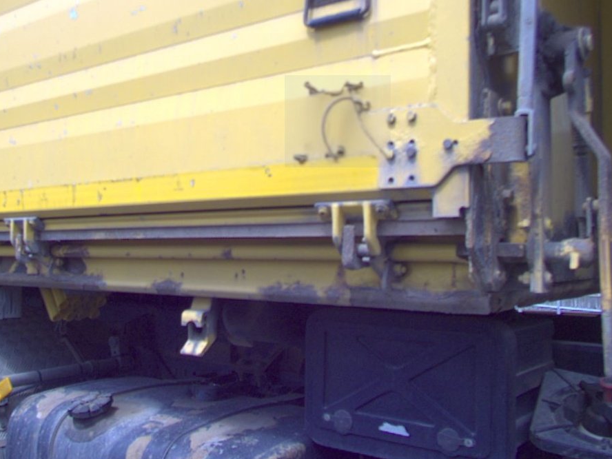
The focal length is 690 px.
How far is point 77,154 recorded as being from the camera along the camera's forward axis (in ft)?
6.04

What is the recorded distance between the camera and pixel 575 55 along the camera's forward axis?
1.31 metres

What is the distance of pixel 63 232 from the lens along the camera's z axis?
1550mm

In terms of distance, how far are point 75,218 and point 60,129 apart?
44cm

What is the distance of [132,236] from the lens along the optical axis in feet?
5.08

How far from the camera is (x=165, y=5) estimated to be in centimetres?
144

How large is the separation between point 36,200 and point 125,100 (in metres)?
0.39

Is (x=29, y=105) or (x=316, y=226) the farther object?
(x=29, y=105)

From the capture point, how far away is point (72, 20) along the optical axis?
1502 millimetres

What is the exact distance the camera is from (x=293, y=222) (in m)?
1.35

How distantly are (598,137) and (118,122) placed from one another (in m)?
1.18

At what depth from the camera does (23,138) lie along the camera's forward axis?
1.89 meters

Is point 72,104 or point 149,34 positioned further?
point 72,104

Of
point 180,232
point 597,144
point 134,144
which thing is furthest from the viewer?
point 134,144

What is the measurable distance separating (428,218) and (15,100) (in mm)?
1272

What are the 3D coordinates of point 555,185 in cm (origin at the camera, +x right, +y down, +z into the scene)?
(43, -8, 128)

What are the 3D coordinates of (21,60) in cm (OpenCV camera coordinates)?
(-67, -39, 155)

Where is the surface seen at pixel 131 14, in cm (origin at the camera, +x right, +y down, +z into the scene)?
(-39, -47, 152)

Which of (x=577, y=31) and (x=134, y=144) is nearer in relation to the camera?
(x=577, y=31)

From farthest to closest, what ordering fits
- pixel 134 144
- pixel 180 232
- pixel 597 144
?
1. pixel 134 144
2. pixel 180 232
3. pixel 597 144

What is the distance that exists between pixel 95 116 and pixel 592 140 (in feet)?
4.08

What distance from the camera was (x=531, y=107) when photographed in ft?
4.45

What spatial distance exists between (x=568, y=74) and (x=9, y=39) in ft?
3.97
